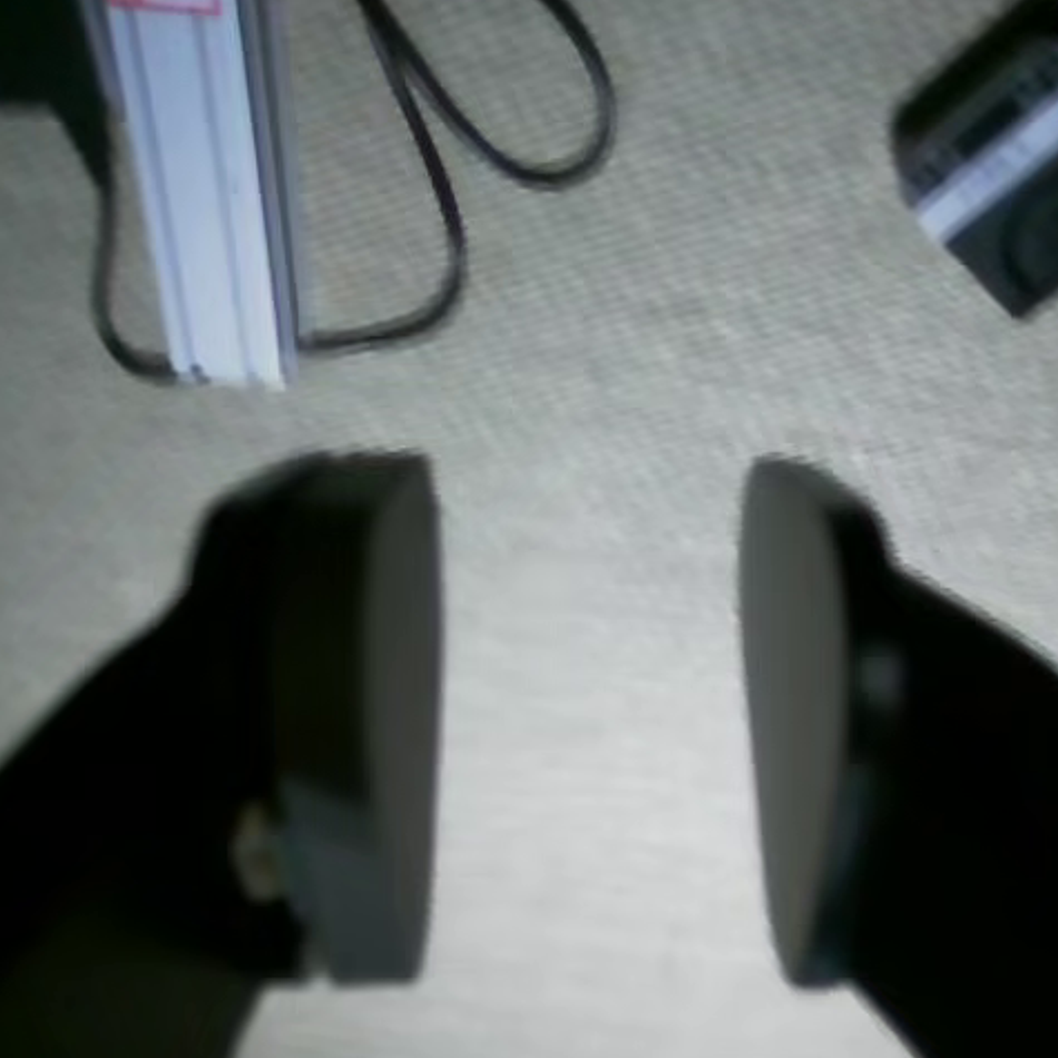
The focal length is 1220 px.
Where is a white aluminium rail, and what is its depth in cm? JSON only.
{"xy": [181, 105], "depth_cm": 57.8}
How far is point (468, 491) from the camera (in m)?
0.772
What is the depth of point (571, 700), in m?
0.877
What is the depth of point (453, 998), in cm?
112.5
